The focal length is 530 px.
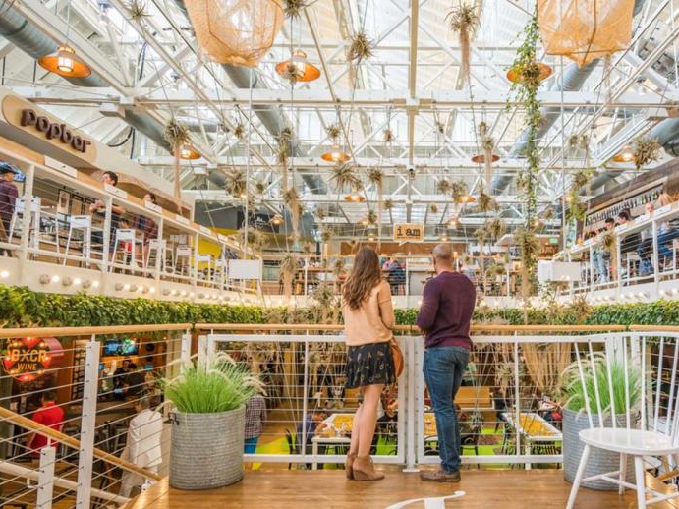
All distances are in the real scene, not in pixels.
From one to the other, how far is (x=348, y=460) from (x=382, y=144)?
14.4 m

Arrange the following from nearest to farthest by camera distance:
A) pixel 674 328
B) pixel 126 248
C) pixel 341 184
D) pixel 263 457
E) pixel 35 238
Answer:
pixel 674 328 → pixel 263 457 → pixel 35 238 → pixel 126 248 → pixel 341 184

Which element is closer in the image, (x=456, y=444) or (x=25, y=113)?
(x=456, y=444)

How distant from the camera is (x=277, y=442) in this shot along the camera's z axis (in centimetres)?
976

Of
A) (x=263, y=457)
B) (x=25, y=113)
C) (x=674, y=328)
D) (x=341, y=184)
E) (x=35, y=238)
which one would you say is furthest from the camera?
(x=341, y=184)

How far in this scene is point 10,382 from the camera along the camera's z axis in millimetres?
6583

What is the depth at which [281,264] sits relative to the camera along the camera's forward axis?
9.51m

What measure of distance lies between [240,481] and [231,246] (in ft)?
25.6

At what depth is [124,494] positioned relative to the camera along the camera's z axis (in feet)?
17.8

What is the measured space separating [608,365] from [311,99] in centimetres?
819

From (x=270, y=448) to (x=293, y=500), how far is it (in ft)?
22.8

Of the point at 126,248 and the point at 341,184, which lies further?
the point at 341,184

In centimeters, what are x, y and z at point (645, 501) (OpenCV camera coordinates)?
(125, 101, 203)

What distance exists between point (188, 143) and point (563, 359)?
814 centimetres

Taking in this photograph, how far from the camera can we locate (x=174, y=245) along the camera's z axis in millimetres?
9729

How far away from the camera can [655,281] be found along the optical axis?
22.8 feet

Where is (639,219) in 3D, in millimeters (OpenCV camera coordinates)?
(4578, -532, 7599)

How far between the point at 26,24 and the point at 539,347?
8.79m

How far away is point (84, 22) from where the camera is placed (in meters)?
11.7

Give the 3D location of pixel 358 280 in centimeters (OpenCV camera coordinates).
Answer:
(12, 15, 309)

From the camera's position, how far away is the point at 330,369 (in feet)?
30.9

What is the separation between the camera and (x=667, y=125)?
11.0 m

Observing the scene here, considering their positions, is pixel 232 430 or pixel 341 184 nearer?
pixel 232 430
